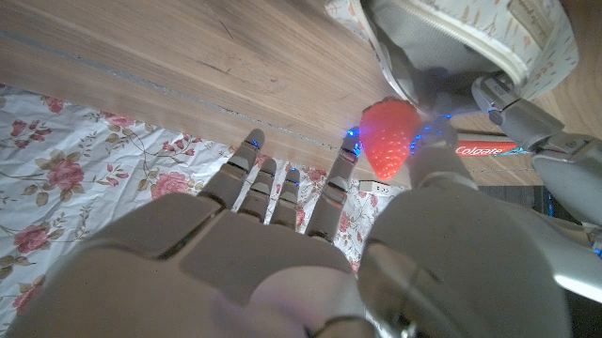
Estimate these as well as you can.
### How far from the camera would you say the spot at (376, 92) is? Roughly is fine.
About 26 cm.

### What's the z-distance of the spot at (369, 64) from the camera? Roughly is fine.
About 22 cm.

### what's the gap in depth from the spot at (258, 59) to the spot at (71, 206)
Roughly is fine.
About 22 cm.

